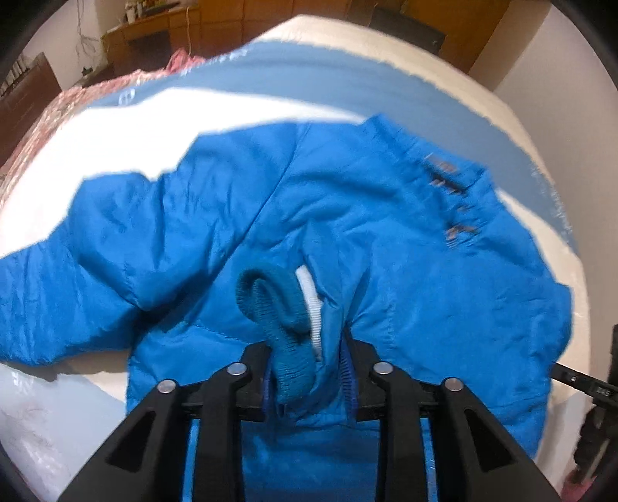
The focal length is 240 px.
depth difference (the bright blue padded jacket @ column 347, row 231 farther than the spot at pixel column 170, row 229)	4 centimetres
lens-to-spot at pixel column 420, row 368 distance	14 centimetres
